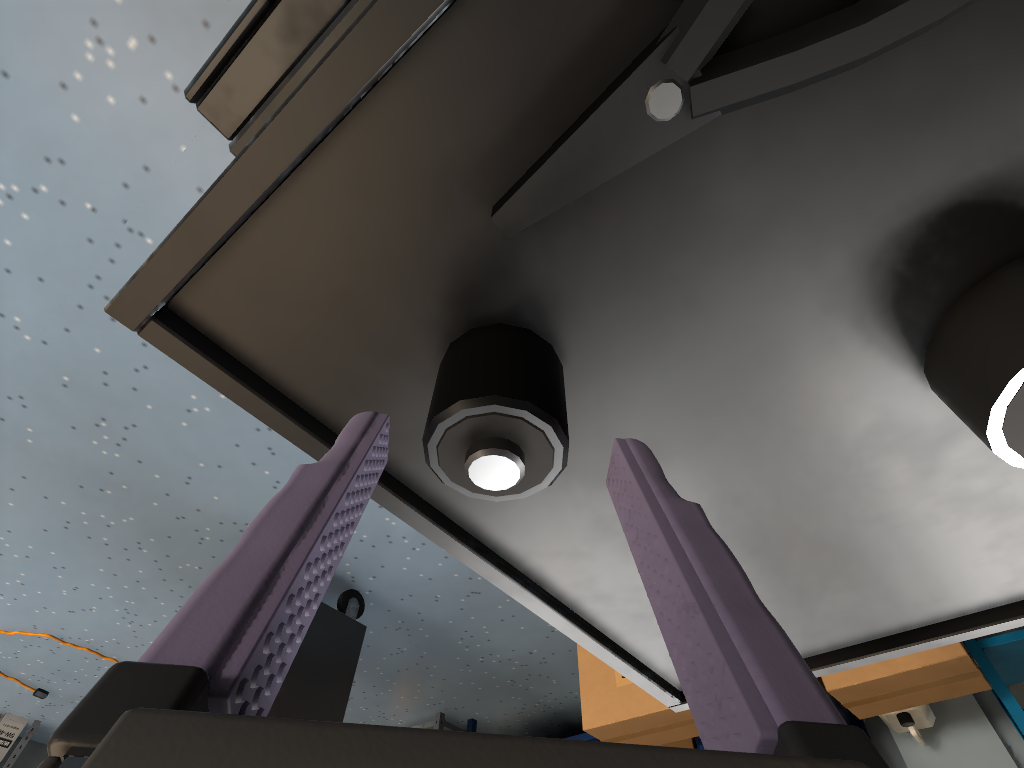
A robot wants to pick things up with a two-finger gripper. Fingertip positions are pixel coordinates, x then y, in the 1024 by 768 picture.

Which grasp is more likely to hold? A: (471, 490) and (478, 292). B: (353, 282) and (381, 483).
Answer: A

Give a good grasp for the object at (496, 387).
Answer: [[401, 400], [592, 415]]

